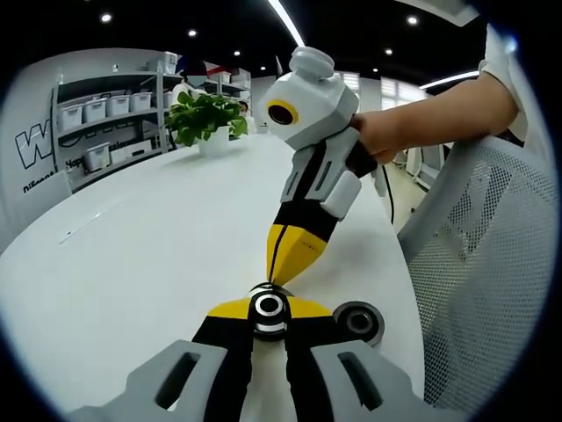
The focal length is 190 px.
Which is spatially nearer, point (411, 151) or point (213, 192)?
point (213, 192)

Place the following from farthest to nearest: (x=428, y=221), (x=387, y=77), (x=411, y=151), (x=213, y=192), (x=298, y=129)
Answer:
(x=387, y=77)
(x=411, y=151)
(x=213, y=192)
(x=428, y=221)
(x=298, y=129)

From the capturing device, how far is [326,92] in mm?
111

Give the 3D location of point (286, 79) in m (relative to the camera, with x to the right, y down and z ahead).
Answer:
(0.008, -0.100, 0.112)

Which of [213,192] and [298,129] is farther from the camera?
[213,192]

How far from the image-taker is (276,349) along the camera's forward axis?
0.105 m

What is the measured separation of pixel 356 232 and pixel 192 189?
0.341 m

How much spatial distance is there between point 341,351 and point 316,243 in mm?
76

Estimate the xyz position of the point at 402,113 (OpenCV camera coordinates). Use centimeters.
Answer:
(13.1, -10.4, 13.8)

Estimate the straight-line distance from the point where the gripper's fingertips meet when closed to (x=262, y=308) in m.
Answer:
0.016

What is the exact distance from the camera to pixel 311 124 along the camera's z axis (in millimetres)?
132

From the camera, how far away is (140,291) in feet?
0.456

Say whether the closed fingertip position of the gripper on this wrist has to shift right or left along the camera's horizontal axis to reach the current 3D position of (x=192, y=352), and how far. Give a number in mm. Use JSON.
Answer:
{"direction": "left", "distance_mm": 34}

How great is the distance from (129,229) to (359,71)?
20.908 feet

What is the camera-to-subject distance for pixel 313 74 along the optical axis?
4.37 inches

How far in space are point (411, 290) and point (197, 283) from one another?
8.34 inches

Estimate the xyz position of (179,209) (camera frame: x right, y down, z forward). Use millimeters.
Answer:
(-171, -8, 299)

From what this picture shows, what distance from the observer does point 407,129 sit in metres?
0.140

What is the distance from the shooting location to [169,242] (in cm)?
21.5

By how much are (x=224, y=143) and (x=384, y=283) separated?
0.769 meters

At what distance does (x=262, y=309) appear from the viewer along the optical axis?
0.119m

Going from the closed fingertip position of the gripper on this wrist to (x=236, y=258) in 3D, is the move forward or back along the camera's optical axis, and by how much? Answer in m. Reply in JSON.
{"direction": "forward", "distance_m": 0.076}

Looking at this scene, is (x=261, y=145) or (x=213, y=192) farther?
(x=261, y=145)

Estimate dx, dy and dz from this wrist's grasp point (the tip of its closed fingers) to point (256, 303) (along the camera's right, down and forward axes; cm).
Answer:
(-1.7, 0.4, 0.4)

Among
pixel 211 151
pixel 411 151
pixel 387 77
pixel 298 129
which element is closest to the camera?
pixel 298 129

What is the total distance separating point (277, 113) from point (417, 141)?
0.498ft

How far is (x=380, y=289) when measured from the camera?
146 mm
